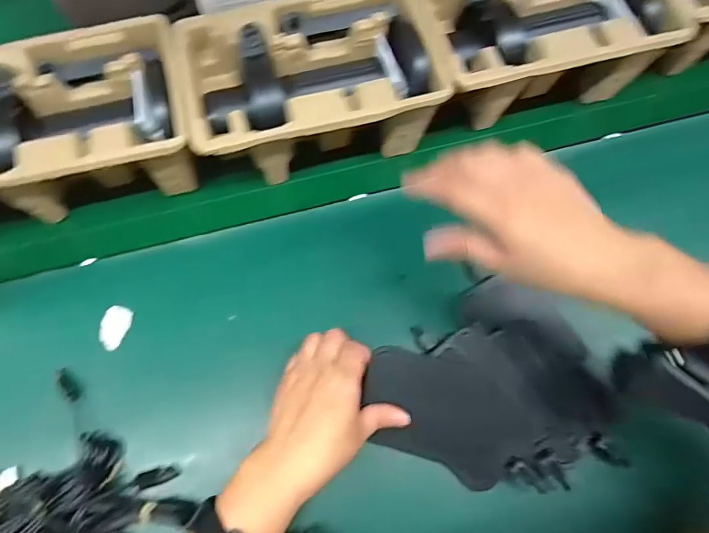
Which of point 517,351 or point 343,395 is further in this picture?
point 517,351

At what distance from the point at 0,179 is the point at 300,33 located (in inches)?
11.45

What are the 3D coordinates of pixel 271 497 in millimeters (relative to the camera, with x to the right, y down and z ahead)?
(-58, 151, 321)

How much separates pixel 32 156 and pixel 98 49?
0.411 ft

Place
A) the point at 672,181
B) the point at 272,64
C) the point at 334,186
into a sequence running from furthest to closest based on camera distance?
1. the point at 672,181
2. the point at 334,186
3. the point at 272,64

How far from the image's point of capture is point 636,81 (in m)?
0.549

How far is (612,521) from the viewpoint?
1.365 ft

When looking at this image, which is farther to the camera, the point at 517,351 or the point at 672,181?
the point at 672,181

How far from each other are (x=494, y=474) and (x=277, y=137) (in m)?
0.326

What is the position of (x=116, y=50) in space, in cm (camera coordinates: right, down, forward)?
(-22.6, -20.4, 41.5)

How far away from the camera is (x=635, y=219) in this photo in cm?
114.6

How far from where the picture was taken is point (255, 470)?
33.2 centimetres

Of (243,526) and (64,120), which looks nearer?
(243,526)

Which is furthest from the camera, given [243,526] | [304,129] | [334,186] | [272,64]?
[334,186]

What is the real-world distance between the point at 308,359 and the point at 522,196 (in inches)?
7.95

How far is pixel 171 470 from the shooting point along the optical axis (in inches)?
15.58

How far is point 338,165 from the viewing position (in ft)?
1.767

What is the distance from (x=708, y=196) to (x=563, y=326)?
0.674 metres

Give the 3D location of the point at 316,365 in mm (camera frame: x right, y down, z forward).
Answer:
(-34, 77, 385)

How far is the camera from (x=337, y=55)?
0.450m

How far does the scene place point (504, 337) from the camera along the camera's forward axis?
16.68 inches

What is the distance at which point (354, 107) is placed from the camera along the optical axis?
16.03 inches

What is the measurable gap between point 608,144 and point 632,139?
5.7cm
